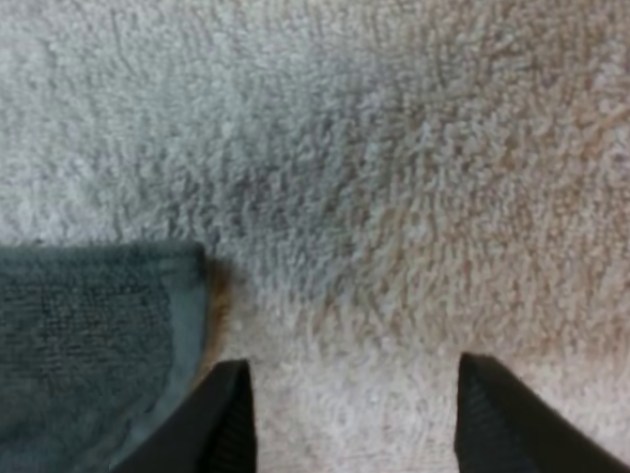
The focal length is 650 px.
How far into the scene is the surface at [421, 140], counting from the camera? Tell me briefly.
The surface at [421, 140] sits about 13.6 cm away.
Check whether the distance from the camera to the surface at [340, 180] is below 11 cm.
no
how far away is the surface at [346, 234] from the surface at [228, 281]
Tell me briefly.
Roughly 3.0 cm.
